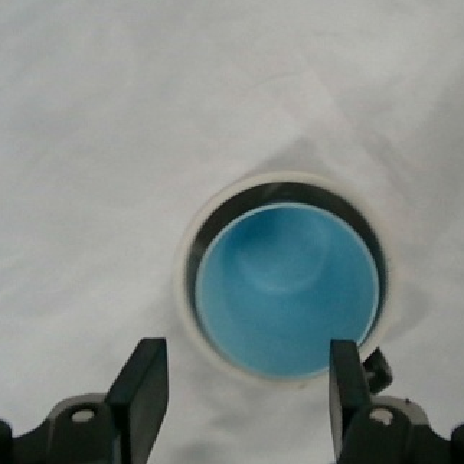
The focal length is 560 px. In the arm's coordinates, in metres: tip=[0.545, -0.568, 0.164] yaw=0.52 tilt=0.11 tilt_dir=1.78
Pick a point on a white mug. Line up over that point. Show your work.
White mug: at (195, 293)
Going straight down, the gripper lands at: (252, 315)
Error right in the image ≈ -0.023 m
Error up in the image ≈ 0.018 m
Image right, in the arm's axes = (cos(yaw), sin(yaw)) = (cos(0.52), sin(0.52)) = (0.868, 0.497)
Image up, in the arm's axes = (-sin(yaw), cos(yaw)) = (-0.497, 0.868)
Move = error right × image right + error up × image up = -0.023 × (0.868, 0.497) + 0.018 × (-0.497, 0.868) = (-0.029, 0.004) m
Goal = tip + move = (0.545, -0.568) + (-0.029, 0.004) = (0.516, -0.564) m
Distance to move = √((-0.029)² + 0.004²) = 0.029 m
Lined up before moving (within 0.02 m)? 0.029 ≥ 0.02, so no
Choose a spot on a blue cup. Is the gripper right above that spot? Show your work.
Blue cup: at (288, 293)
Going straight down, the gripper lands at: (252, 315)
Error right in the image ≈ 0.019 m
Error up in the image ≈ 0.007 m
Image right, in the arm's axes = (cos(yaw), sin(yaw)) = (cos(0.52), sin(0.52)) = (0.868, 0.497)
Image up, in the arm's axes = (-sin(yaw), cos(yaw)) = (-0.497, 0.868)
Move = error right × image right + error up × image up = 0.019 × (0.868, 0.497) + 0.007 × (-0.497, 0.868) = (0.013, 0.016) m
Goal = tip + move = (0.545, -0.568) + (0.013, 0.016) = (0.558, -0.552) m
Distance to move = √(0.013² + 0.016²) = 0.021 m
Lined up (within 0.02 m)? 0.021 ≥ 0.02, so no
